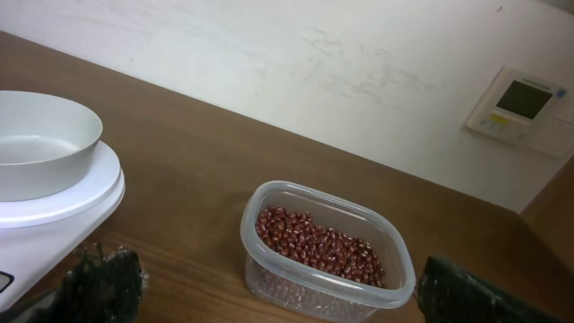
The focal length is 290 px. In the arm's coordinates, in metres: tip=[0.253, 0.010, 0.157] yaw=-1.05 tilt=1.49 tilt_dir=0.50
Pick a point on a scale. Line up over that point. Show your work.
Scale: pixel (66, 202)
Where the gripper would land: below the image
Error right in the image ≈ -0.156 m
Error up in the image ≈ 0.130 m
Image right, in the arm's axes = (cos(yaw), sin(yaw)) = (cos(-1.05), sin(-1.05)) = (0.498, -0.867)
Image up, in the arm's axes = (-sin(yaw), cos(yaw)) = (0.867, 0.498)
Move = error right * image right + error up * image up = -0.156 * (0.498, -0.867) + 0.130 * (0.867, 0.498) = (0.035, 0.200) m
Target = tip + move = (0.253, 0.010) + (0.035, 0.200) = (0.288, 0.210) m
Distance to move = sqrt(0.035^2 + 0.200^2) = 0.203 m
Lined up before the move (within 0.02 m)? 0.203 >= 0.02, so no
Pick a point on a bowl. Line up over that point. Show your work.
Bowl: pixel (37, 143)
Where the gripper would land: below the image
Error right in the image ≈ -0.224 m
Error up in the image ≈ 0.193 m
Image right, in the arm's axes = (cos(yaw), sin(yaw)) = (cos(-1.05), sin(-1.05)) = (0.498, -0.867)
Image up, in the arm's axes = (-sin(yaw), cos(yaw)) = (0.867, 0.498)
Move = error right * image right + error up * image up = -0.224 * (0.498, -0.867) + 0.193 * (0.867, 0.498) = (0.056, 0.290) m
Target = tip + move = (0.253, 0.010) + (0.056, 0.290) = (0.309, 0.300) m
Distance to move = sqrt(0.056^2 + 0.290^2) = 0.295 m
Lined up before the move (within 0.02 m)? 0.295 >= 0.02, so no
